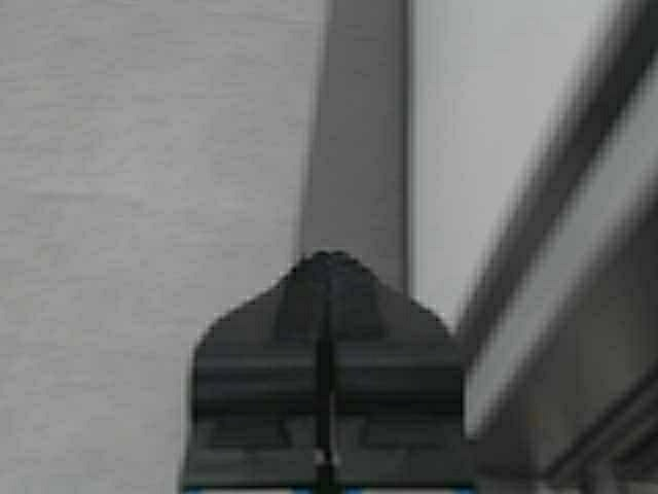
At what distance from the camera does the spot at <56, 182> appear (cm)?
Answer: 129.2 cm
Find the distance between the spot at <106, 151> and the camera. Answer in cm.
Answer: 135.0 cm
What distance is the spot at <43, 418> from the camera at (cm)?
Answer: 101.2 cm
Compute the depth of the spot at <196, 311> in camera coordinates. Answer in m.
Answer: 1.145 m
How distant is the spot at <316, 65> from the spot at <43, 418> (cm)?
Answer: 96.2 cm
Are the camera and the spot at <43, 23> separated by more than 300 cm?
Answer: no
